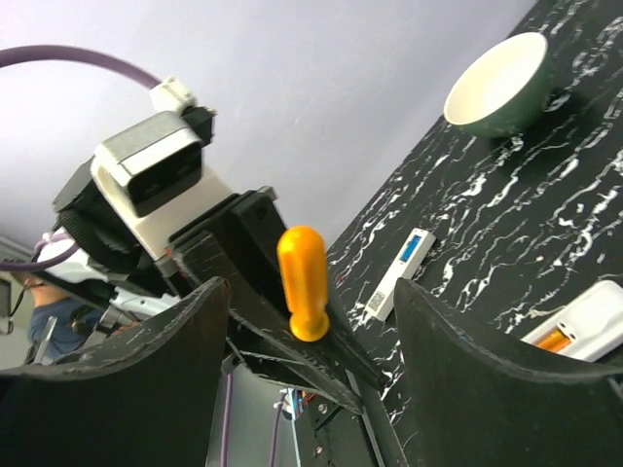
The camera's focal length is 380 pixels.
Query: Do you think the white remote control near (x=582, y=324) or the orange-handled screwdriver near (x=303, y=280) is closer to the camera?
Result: The orange-handled screwdriver.
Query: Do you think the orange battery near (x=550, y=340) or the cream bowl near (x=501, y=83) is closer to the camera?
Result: The orange battery.
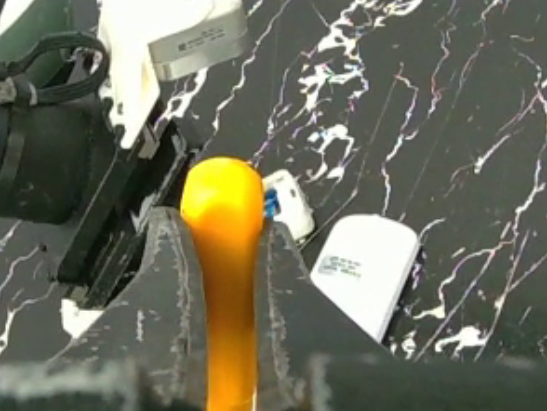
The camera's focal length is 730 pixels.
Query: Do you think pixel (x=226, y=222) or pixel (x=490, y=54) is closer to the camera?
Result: Pixel (x=226, y=222).
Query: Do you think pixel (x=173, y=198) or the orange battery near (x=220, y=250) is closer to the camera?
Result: The orange battery near (x=220, y=250).
